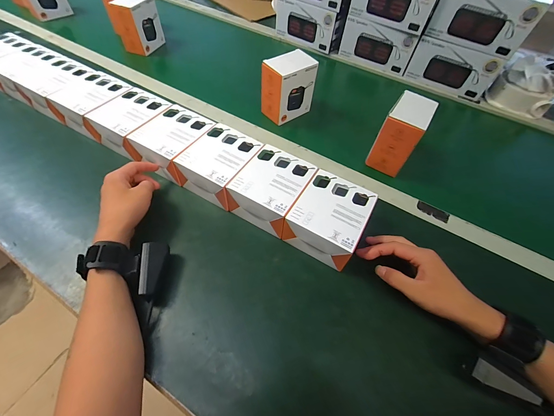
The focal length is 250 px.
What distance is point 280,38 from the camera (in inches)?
31.09

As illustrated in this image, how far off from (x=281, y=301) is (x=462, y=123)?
679 millimetres

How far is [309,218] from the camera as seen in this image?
34.2cm

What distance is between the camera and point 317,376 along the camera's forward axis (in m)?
0.299

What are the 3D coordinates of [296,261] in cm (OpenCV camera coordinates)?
(2.9, 7.9, 37.2)

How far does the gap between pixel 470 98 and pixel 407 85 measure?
155 millimetres

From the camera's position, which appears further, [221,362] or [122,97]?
[122,97]

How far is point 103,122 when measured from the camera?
0.426m

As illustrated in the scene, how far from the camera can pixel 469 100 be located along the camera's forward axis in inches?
25.60

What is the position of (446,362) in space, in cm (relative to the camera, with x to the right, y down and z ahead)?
(19.8, 18.0, 29.6)

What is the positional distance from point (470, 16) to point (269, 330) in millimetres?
740

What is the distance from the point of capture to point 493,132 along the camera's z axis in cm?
64.6

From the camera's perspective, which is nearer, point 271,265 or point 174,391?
point 174,391

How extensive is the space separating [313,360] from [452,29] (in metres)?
0.736

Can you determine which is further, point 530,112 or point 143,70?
point 143,70

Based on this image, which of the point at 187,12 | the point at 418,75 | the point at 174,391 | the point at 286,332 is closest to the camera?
the point at 174,391

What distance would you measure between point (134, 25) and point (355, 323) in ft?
2.680

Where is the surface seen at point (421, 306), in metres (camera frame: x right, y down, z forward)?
(0.174, 0.118, 0.307)

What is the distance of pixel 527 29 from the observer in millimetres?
520

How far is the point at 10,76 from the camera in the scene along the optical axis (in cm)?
48.4

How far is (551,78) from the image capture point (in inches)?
22.58

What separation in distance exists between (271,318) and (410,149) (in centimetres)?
34.9

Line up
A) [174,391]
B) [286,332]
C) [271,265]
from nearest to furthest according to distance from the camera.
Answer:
[174,391], [286,332], [271,265]
